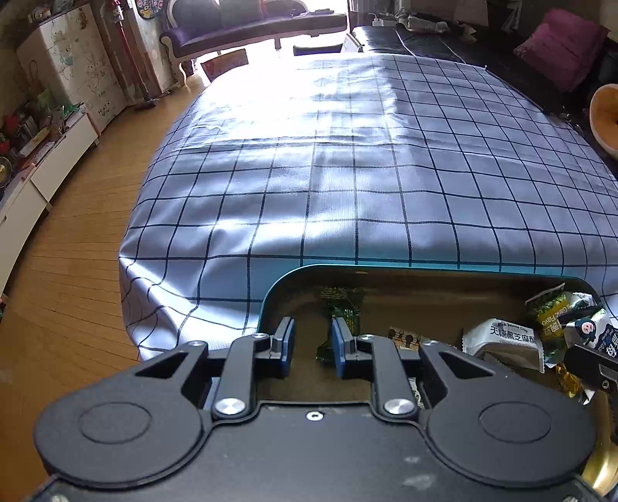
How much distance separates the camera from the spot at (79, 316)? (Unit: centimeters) 87.2 centimeters
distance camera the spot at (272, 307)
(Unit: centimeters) 19.4 centimeters
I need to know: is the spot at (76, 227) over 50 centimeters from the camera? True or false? True
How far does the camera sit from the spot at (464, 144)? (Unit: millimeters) 290 millimeters
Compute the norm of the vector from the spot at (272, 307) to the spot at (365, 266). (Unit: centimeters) 7.1 centimeters
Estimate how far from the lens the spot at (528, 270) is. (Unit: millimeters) 203 millimeters
